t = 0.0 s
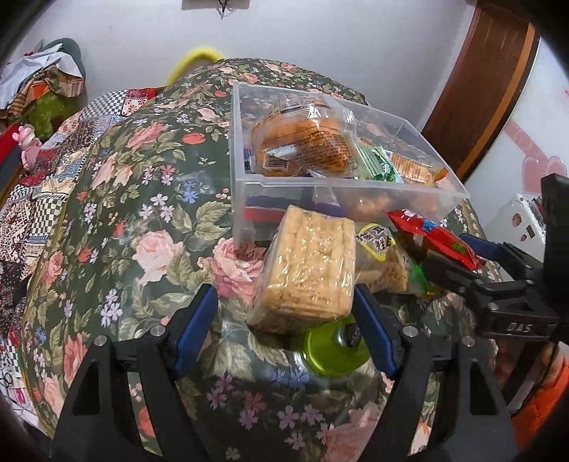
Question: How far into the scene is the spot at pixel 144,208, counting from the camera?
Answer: 0.164 m.

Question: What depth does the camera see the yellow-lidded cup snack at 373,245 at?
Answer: 0.135 m.

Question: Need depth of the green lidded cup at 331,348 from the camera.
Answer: 0.111 m.

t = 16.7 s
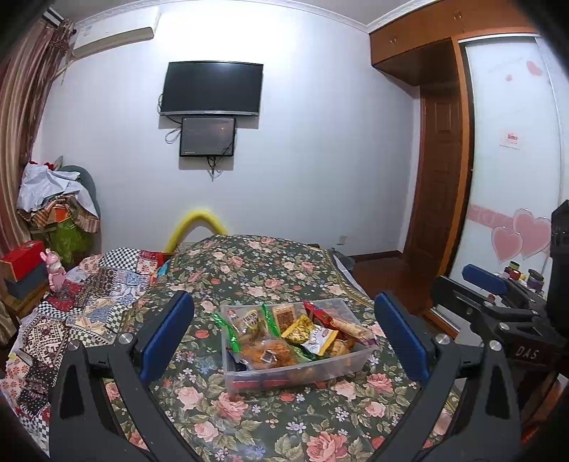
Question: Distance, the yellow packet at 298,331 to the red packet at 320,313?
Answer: 0.056 m.

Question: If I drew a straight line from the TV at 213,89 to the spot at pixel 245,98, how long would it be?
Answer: 0.239 m.

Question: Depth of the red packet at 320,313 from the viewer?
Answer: 0.363 m.

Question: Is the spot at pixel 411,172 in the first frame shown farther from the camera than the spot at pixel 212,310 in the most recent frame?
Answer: Nope.

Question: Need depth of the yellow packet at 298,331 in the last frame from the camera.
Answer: 0.330 m.

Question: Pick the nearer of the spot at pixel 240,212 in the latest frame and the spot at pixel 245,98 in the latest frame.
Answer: The spot at pixel 245,98 in the latest frame.

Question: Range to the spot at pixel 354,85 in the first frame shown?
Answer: 1.408 m.

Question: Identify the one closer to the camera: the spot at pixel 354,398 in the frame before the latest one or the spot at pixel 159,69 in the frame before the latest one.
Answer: The spot at pixel 354,398 in the frame before the latest one.

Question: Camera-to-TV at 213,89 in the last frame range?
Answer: 1.233 m.

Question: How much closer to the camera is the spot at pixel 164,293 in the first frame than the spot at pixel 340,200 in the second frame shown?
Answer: 1.768 m.

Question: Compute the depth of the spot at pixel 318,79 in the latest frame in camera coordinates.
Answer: 1.480 m.

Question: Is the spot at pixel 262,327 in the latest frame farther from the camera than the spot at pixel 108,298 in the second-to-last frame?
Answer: Yep.

